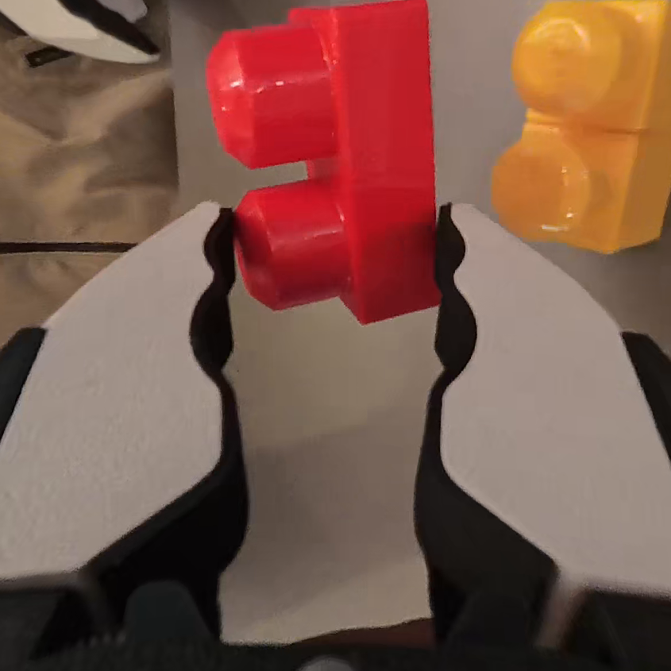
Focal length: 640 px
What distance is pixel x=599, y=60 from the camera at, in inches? 5.4 inches
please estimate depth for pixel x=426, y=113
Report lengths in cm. 11.7 centimeters
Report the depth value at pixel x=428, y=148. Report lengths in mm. 121 millimeters
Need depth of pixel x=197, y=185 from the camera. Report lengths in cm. 34.5 centimeters
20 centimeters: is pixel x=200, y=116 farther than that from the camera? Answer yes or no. yes
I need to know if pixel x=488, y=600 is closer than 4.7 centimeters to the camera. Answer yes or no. no
